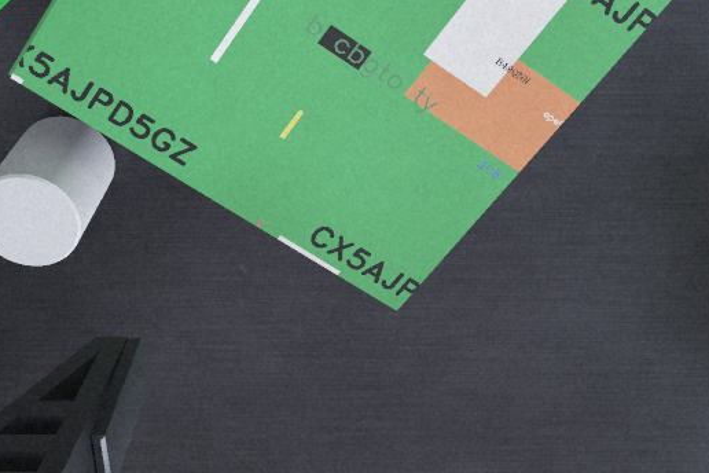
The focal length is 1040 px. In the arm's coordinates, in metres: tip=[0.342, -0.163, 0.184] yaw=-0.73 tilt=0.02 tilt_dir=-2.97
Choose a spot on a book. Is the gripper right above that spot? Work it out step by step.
Book: pixel (384, 4)
Where the gripper would land: (445, 45)
Gap right in the picture ≈ -0.015 m
Gap up in the picture ≈ 0.011 m
Picture right, in the arm's axes = (cos(yaw), sin(yaw)) = (cos(-0.73), sin(-0.73)) = (0.745, -0.667)
Picture up, in the arm's axes = (-sin(yaw), cos(yaw)) = (0.667, 0.745)
Move = gap right × picture right + gap up × picture up = -0.015 × (0.745, -0.667) + 0.011 × (0.667, 0.745) = (-0.004, 0.018) m
Target = tip + move = (0.342, -0.163) + (-0.004, 0.018) = (0.338, -0.145) m
Distance to move = √((-0.004)² + 0.018²) = 0.018 m
Lined up (within 0.02 m)? 0.018 < 0.02, so yes
